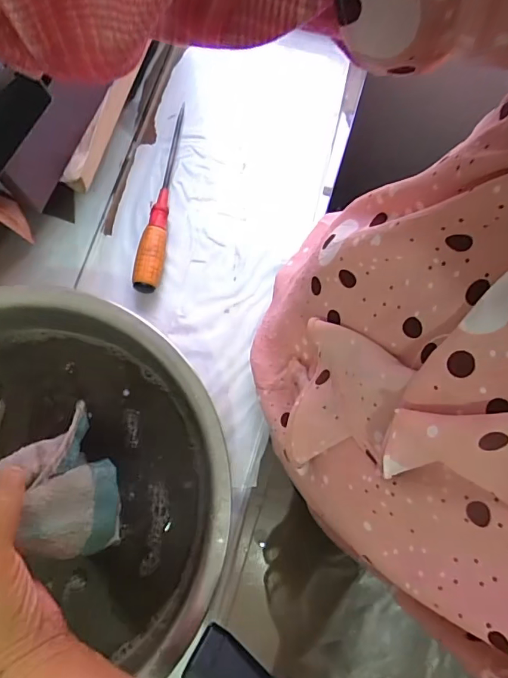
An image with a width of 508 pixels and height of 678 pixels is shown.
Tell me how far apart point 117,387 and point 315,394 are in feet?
0.67

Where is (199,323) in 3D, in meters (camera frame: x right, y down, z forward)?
(-0.057, -0.017, 0.489)

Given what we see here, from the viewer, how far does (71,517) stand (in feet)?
1.03

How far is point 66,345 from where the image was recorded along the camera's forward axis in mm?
433

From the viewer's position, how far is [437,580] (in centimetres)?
23.6

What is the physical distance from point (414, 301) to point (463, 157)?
7.5cm

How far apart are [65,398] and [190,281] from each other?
0.561 ft

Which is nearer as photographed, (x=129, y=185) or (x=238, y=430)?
(x=238, y=430)

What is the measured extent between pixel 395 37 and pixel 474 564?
229 mm

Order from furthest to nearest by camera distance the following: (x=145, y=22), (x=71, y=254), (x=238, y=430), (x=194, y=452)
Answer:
(x=71, y=254) → (x=238, y=430) → (x=194, y=452) → (x=145, y=22)

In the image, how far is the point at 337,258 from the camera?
0.932 feet

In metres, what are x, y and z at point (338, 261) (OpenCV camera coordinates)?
(0.052, -0.047, 0.285)

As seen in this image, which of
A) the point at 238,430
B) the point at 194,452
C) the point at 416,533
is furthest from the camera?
the point at 238,430

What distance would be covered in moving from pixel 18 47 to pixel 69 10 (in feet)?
0.07

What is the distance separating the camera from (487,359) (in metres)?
0.21

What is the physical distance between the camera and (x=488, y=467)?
211 mm

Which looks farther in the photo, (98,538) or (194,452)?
(194,452)

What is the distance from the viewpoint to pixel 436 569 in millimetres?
239

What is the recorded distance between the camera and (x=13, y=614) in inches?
9.83

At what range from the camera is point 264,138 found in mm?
524

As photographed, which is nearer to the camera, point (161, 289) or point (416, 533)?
point (416, 533)

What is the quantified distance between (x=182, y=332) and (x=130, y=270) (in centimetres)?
8.6

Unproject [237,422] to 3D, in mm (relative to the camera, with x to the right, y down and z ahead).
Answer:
(-17, 83, 464)
